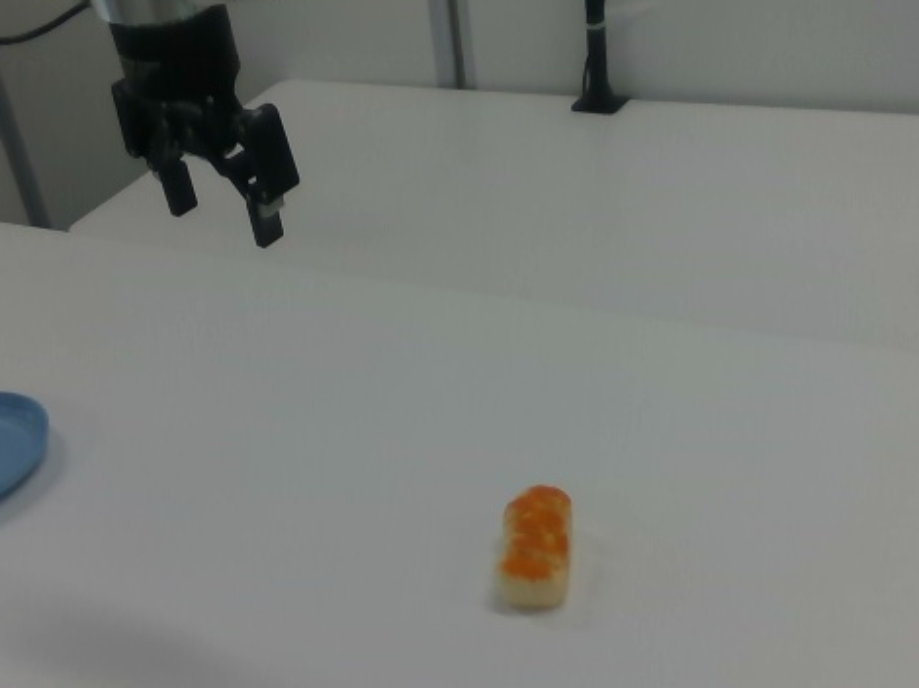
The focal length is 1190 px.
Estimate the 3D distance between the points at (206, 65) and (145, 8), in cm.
5.4
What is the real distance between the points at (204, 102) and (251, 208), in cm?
7.7
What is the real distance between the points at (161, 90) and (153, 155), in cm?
9.6
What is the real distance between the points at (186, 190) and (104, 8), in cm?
17.7
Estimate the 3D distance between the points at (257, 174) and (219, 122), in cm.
4.2
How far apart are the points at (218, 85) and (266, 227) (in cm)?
10.4
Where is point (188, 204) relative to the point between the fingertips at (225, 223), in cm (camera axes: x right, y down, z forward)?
-3.2, -1.7, 2.4
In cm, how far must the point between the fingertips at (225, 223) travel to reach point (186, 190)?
4.6
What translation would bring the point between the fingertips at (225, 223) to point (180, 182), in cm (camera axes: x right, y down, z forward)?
-3.5, -3.1, 1.2
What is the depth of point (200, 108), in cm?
78.1
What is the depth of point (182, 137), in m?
0.813
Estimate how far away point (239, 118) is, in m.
0.759
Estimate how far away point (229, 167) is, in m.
0.791
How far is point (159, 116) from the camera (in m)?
0.803
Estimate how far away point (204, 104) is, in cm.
77.6
